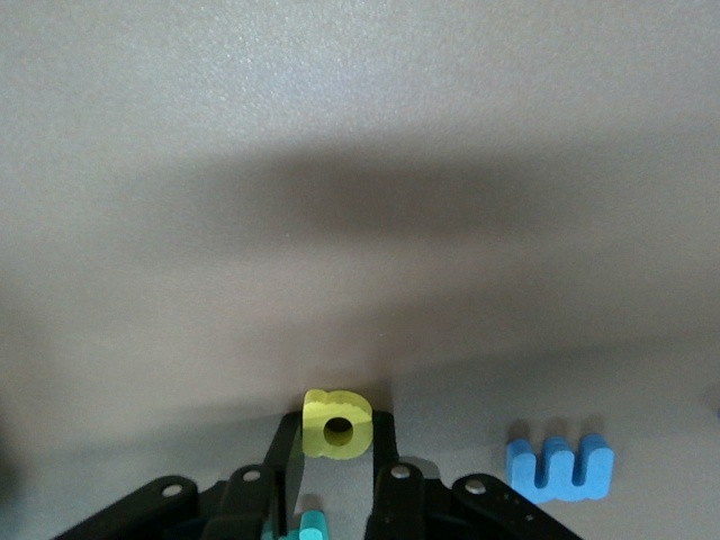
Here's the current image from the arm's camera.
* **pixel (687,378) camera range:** 15.1 cm
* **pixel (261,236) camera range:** 13.4 cm
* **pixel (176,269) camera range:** 13.7 cm
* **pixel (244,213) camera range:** 13.1 cm
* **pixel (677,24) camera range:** 11.6 cm
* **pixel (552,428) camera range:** 15.8 cm
